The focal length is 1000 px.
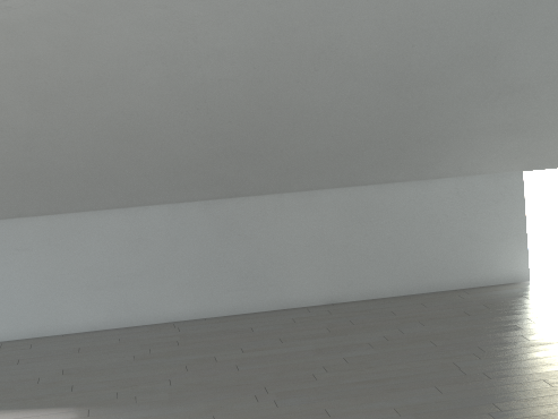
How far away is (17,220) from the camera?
7553mm

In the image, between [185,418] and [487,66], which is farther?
[487,66]

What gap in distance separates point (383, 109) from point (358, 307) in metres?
1.66

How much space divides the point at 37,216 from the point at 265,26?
2.58 meters

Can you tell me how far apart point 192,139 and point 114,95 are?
2.56ft

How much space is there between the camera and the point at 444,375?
5991mm

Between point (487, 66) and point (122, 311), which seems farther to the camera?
point (122, 311)

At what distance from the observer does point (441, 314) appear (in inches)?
293

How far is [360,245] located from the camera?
8016mm

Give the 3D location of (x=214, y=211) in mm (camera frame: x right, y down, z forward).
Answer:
(-498, 9, 7793)

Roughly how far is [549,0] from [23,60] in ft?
10.8

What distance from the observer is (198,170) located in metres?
7.37

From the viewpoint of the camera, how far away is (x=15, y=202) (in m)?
7.35

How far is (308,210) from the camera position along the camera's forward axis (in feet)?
26.0

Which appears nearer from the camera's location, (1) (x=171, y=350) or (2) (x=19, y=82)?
(2) (x=19, y=82)

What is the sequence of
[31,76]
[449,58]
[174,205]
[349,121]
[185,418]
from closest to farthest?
[185,418] < [31,76] < [449,58] < [349,121] < [174,205]

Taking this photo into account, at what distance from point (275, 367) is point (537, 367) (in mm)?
1595

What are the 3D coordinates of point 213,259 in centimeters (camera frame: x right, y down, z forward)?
(-51, 38, 783)

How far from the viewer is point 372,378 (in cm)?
604

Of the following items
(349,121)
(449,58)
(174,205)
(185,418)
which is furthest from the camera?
(174,205)

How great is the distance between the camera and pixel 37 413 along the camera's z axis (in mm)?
5874

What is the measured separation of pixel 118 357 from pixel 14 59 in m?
2.19

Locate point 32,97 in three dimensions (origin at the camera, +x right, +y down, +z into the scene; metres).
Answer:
(-1.55, -0.70, 6.30)
